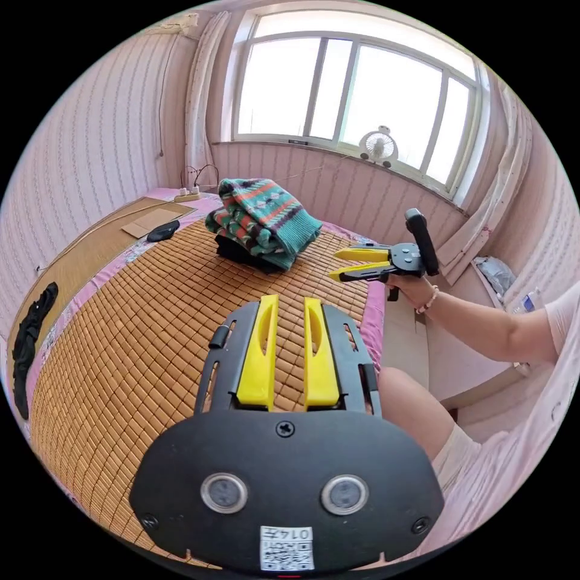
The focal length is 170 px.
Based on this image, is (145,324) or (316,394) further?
(145,324)

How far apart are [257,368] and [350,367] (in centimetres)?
4.3

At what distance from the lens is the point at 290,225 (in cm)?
46.0

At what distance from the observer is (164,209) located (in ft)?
2.36

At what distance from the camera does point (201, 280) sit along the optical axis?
1.403 ft

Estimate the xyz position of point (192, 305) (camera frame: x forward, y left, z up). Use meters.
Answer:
(0.372, 0.240, -0.023)

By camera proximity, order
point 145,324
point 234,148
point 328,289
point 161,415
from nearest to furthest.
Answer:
point 161,415 < point 145,324 < point 328,289 < point 234,148

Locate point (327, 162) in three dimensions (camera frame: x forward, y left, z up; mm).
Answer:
(914, -241, 884)

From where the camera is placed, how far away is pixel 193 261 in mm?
469

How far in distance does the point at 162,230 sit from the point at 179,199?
402 millimetres

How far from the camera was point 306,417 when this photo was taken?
0.160 feet

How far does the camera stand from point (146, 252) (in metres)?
0.47

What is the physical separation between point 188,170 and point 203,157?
17.1 centimetres

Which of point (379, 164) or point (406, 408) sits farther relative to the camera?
point (379, 164)

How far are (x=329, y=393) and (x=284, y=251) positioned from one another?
431 mm

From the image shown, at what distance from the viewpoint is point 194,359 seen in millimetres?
292

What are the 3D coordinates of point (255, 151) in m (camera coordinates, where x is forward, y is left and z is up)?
(1.004, 0.277, 1.103)

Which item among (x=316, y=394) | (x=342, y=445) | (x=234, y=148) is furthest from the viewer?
(x=234, y=148)

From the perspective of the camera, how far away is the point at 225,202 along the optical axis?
15.40 inches

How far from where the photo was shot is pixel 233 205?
39.4 centimetres

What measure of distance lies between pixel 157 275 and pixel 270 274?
34.8 centimetres

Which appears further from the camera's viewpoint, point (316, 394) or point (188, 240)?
point (188, 240)

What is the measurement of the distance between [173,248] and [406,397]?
0.80 m
